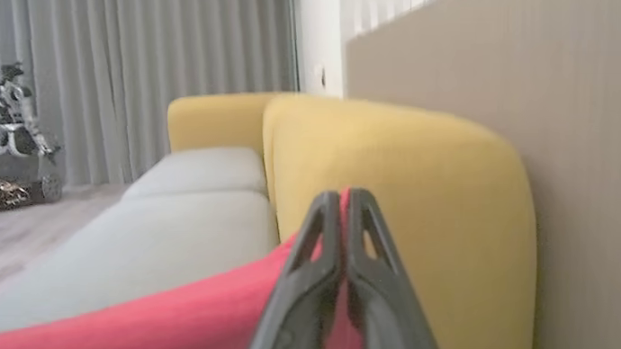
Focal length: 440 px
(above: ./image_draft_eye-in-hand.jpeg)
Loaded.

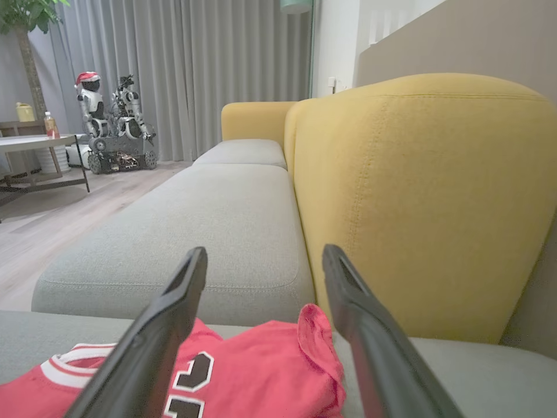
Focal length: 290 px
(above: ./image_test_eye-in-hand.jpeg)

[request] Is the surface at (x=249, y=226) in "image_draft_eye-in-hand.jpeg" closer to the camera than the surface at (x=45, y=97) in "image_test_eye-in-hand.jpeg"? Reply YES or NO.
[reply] YES
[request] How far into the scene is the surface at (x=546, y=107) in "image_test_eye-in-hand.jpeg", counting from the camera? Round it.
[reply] 0.4 m
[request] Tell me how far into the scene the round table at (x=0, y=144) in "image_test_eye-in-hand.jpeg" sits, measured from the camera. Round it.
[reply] 1.5 m
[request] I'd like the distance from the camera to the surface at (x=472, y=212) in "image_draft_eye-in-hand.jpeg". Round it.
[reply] 0.5 m
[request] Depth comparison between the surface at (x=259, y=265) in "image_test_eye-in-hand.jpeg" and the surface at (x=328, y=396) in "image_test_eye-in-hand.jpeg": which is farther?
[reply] the surface at (x=259, y=265) in "image_test_eye-in-hand.jpeg"
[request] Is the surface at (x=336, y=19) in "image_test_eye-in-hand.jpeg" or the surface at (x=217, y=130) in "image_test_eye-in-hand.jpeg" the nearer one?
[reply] the surface at (x=336, y=19) in "image_test_eye-in-hand.jpeg"
